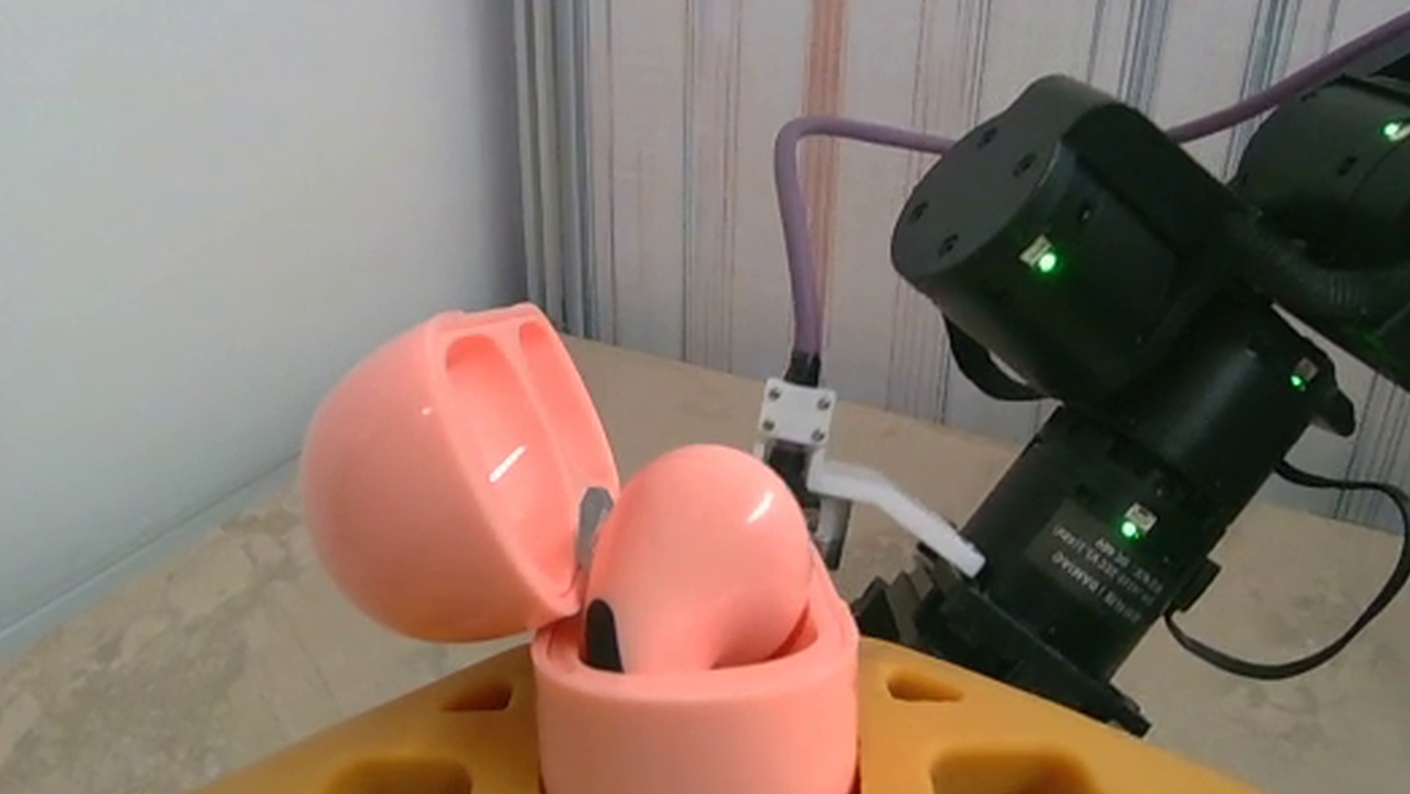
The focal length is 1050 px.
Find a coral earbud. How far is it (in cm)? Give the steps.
Position in the image: (703, 563)
Endpoints: (593, 558), (813, 558)
Apparent size = 813 - 593 = 220 px
Real size ≈ 1.6 cm
Depth = focal length * real size / apparent size = 1050 * 1.6 / 220 = 7.6 cm
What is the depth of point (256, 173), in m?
0.749
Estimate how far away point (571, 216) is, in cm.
96.7
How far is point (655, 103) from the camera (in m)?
0.888
